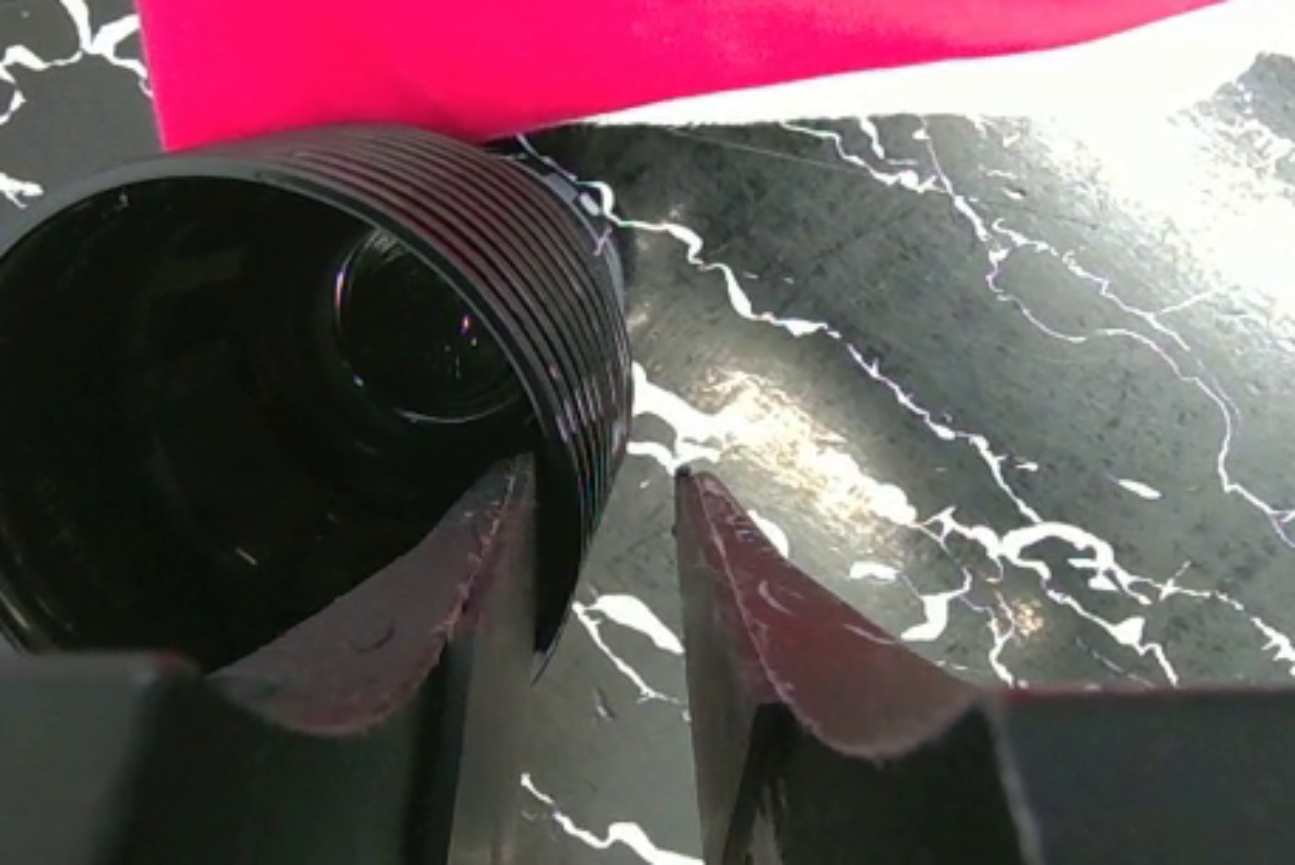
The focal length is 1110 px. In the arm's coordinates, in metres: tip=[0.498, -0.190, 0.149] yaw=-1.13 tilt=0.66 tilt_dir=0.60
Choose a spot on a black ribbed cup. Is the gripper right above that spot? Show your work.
Black ribbed cup: pixel (236, 361)
Where the gripper would land: (685, 314)
Offset right in the image ≈ -0.081 m
Offset up in the image ≈ 0.002 m
Image right, in the arm's axes = (cos(yaw), sin(yaw)) = (cos(-1.13), sin(-1.13)) = (0.427, -0.904)
Image up, in the arm's axes = (-sin(yaw), cos(yaw)) = (0.904, 0.427)
Move = offset right * image right + offset up * image up = -0.081 * (0.427, -0.904) + 0.002 * (0.904, 0.427) = (-0.033, 0.074) m
Goal = tip + move = (0.498, -0.190) + (-0.033, 0.074) = (0.465, -0.116) m
Distance to move = sqrt((-0.033)^2 + 0.074^2) = 0.081 m
Lined up (within 0.02 m)? 0.081 >= 0.02, so no
